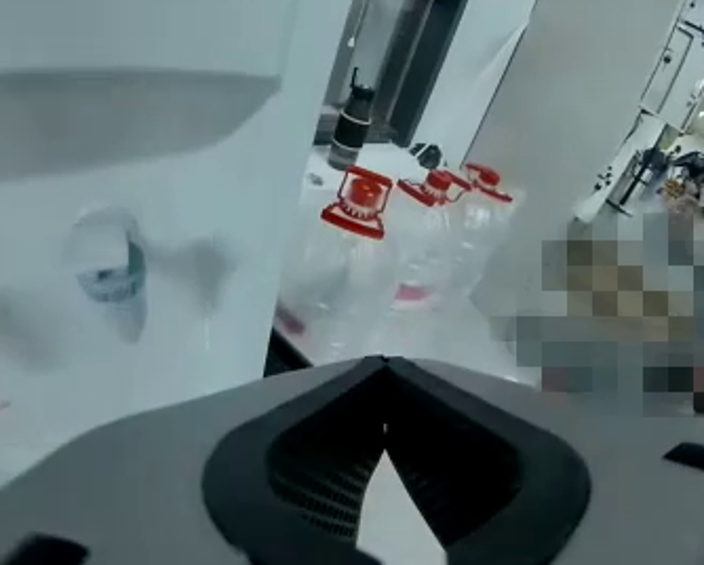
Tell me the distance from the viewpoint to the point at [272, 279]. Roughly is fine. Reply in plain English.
199 mm or so.
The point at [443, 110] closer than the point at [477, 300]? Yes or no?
yes
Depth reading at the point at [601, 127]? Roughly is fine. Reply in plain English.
Approximately 687 mm.
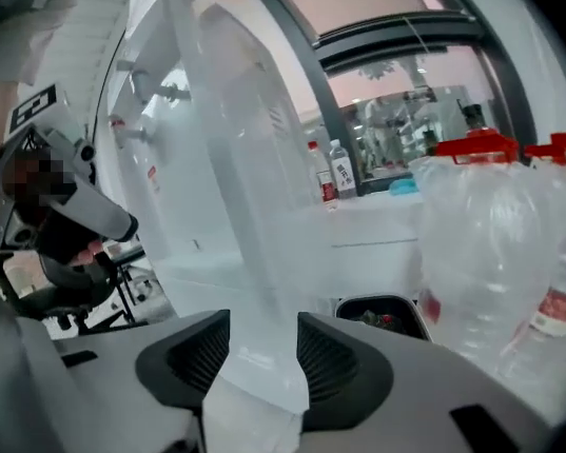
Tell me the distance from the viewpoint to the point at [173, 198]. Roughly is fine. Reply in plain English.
197 mm or so.
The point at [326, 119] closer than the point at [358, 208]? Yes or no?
no
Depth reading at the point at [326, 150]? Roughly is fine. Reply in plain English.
Approximately 542 mm.
